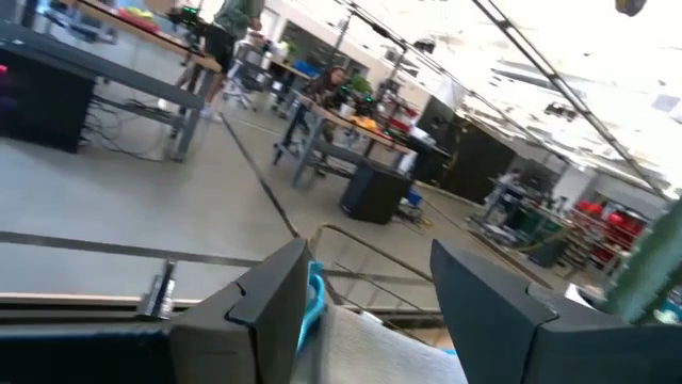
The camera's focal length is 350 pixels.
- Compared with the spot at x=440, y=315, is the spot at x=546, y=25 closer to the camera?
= no
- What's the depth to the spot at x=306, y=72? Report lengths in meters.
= 5.10
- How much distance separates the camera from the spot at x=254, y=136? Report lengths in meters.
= 4.65
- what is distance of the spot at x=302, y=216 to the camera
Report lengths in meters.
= 3.08
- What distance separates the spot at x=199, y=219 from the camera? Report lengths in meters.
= 2.28
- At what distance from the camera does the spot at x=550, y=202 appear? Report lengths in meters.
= 4.96
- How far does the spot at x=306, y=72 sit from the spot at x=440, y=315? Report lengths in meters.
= 5.03
